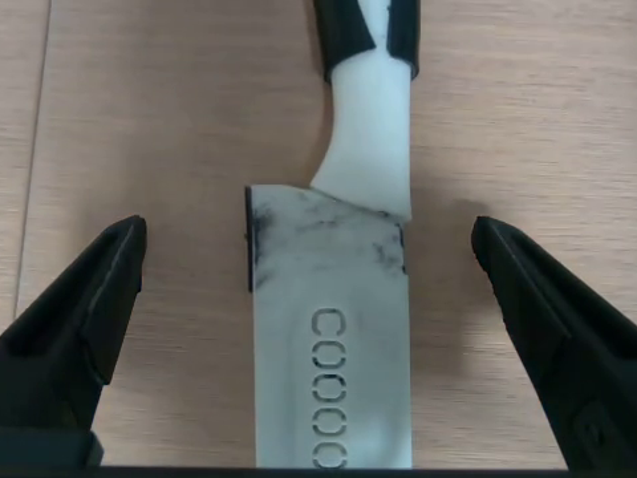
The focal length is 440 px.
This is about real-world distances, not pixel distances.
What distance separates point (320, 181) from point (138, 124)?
6.7cm

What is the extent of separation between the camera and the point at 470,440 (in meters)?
0.137

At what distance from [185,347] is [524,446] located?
0.110 m

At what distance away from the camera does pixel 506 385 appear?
14.0 centimetres

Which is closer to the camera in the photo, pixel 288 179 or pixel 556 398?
pixel 556 398

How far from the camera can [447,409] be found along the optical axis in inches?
5.41

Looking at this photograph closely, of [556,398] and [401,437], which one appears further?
[401,437]

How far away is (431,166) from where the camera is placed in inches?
5.87

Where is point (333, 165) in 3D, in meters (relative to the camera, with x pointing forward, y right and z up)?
(0.130, 0.004, 0.022)

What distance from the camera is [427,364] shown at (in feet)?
0.456

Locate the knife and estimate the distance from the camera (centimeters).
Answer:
[329,332], 11.9 centimeters

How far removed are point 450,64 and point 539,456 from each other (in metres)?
0.132

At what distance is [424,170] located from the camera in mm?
149

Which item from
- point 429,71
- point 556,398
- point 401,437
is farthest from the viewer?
point 429,71

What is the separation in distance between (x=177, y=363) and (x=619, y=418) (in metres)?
0.110

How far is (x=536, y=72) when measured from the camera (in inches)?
6.29

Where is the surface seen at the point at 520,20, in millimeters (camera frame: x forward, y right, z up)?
(163, 73, 80)

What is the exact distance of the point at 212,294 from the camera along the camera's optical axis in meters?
0.136
